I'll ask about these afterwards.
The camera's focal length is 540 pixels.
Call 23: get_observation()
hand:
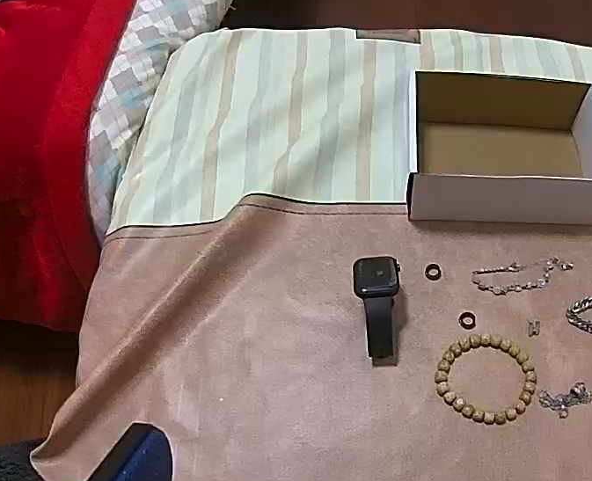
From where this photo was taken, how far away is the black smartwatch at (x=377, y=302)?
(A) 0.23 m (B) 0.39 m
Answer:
(B)
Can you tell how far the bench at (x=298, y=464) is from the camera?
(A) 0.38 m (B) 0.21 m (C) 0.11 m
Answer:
(A)
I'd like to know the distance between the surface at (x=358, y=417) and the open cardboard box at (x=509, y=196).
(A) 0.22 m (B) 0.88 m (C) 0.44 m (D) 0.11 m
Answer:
(A)
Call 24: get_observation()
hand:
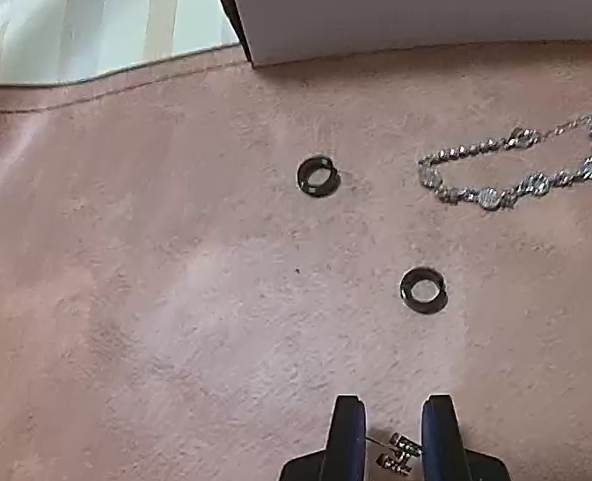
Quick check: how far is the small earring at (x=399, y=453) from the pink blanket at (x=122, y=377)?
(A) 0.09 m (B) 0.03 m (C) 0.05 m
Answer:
(A)
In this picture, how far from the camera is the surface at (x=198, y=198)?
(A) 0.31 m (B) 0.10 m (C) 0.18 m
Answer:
(C)
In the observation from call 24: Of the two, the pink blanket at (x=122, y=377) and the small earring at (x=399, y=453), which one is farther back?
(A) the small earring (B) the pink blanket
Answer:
(B)
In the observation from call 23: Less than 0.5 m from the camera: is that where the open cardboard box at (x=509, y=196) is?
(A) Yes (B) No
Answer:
(A)
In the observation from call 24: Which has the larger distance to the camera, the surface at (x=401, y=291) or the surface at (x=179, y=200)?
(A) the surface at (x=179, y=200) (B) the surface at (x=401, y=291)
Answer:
(A)
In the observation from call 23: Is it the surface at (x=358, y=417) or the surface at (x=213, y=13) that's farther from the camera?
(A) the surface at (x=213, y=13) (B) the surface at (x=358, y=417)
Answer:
(A)
